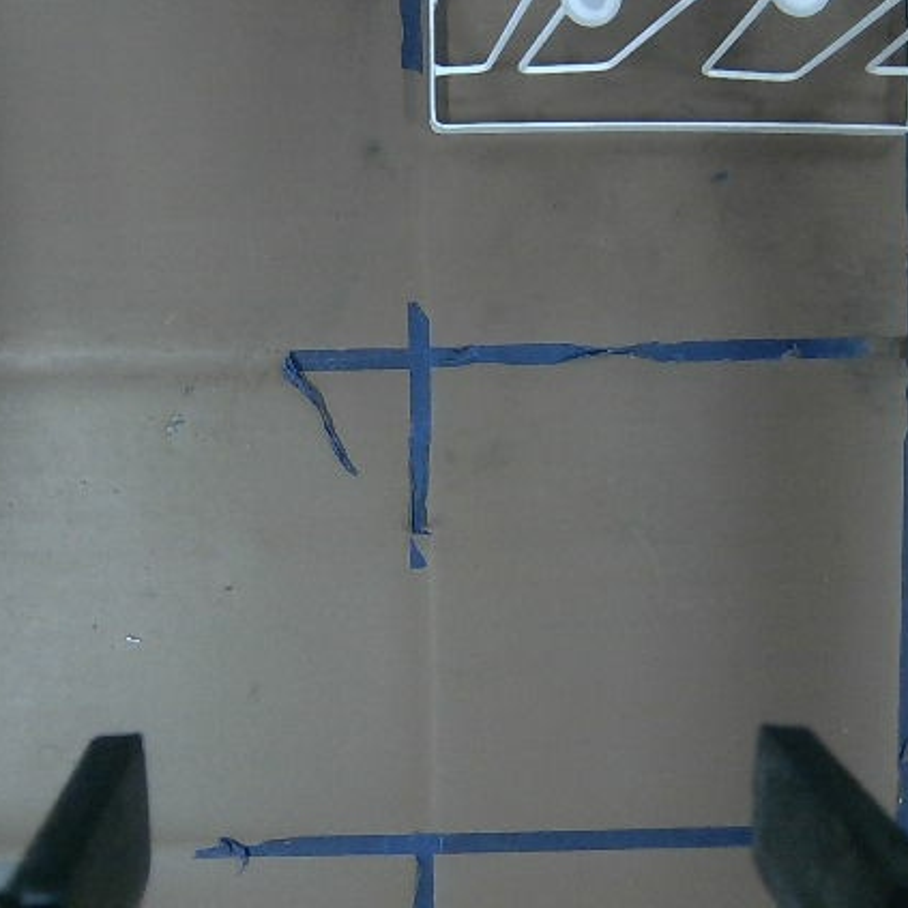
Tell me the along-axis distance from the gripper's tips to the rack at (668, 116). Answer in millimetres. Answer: approx. 328 mm
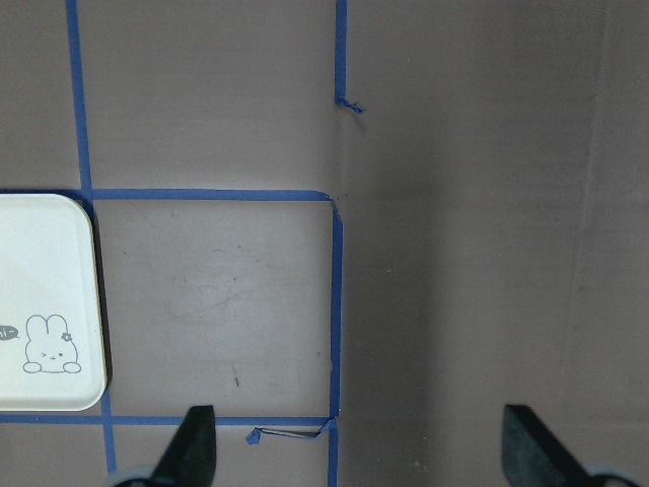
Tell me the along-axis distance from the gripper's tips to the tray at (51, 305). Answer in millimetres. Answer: approx. 306 mm
